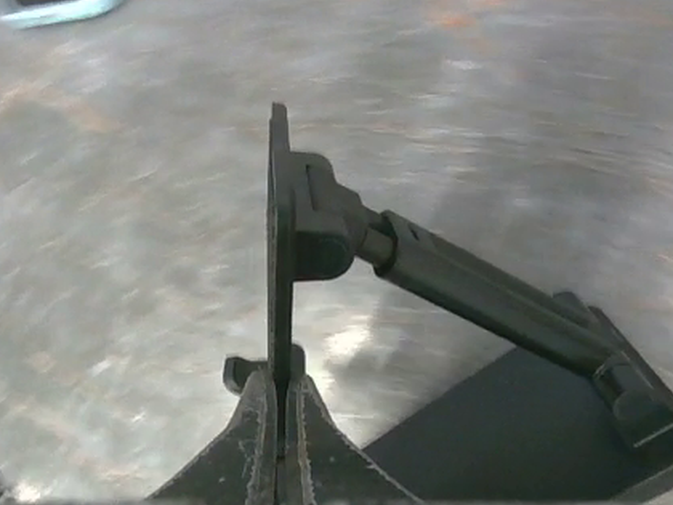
### Ranking point (x=247, y=193) and point (x=630, y=44) by distance from the camera, which comes out farther?
Point (x=247, y=193)

### how far away is point (x=443, y=355) from the camera in this shot
No need to be exact.
24cm

### Work out how far point (x=88, y=5) is from the camera's viewpoint. No need to be exact.
32cm

### depth from camera for point (x=491, y=329)
No need to be exact.
16cm

### distance from camera to point (x=535, y=266)? No need to be exact.
24cm

### How much is the distance from point (x=443, y=355) to point (x=88, y=5)? No need to be exact.
25cm

